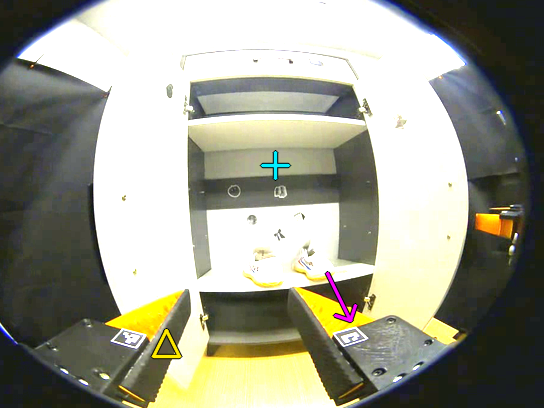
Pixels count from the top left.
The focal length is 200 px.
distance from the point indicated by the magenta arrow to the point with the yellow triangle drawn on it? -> approx 10.5 cm
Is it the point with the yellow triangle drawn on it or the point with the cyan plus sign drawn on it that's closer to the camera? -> It's the point with the yellow triangle drawn on it.
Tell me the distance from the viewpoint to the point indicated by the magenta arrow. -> That's 8.7 cm.
